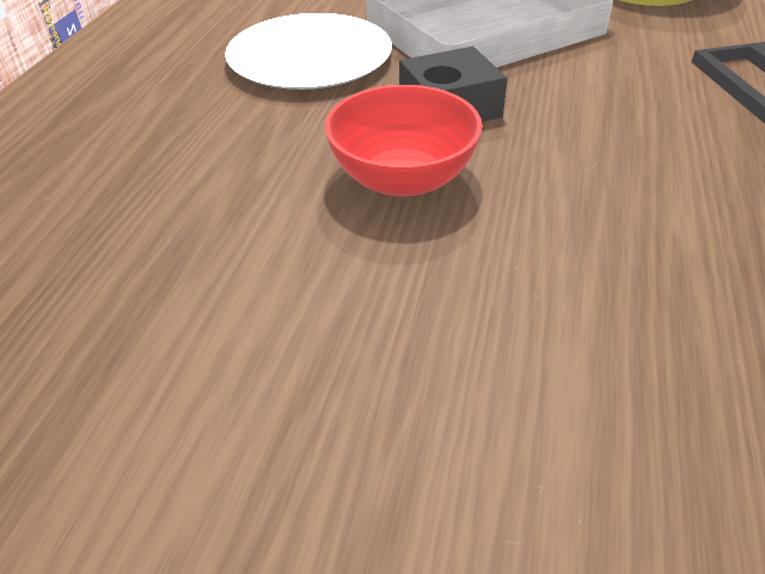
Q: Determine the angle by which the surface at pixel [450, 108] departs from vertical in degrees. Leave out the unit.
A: 14
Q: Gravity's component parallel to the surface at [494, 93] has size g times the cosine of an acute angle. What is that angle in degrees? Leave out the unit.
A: 0
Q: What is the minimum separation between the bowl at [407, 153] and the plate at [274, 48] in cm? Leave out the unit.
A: 8
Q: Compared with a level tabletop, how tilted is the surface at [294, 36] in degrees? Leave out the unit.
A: 1
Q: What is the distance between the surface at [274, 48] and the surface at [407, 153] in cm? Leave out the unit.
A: 20
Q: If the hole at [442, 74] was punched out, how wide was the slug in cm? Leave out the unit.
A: 3
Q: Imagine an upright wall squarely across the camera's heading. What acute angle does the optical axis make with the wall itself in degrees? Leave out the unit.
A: 46
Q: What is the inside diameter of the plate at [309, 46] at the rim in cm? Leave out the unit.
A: 14
